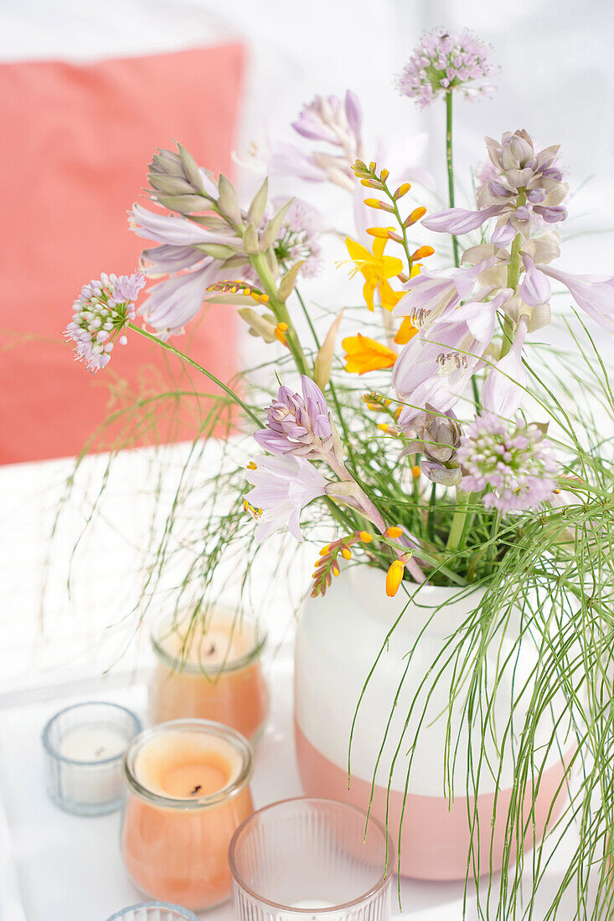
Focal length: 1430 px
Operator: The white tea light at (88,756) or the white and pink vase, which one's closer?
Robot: The white and pink vase
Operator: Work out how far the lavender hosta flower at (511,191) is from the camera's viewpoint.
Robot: 26.7 inches
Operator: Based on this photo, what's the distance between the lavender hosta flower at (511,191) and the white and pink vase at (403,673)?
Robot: 11.2 inches
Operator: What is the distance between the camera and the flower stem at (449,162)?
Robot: 30.9 inches
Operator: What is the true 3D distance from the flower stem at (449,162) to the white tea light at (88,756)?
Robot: 18.2 inches
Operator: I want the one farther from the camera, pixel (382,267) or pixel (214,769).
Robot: Pixel (214,769)
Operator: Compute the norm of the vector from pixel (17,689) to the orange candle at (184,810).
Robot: 11.7 inches
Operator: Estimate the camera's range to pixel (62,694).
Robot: 43.1 inches
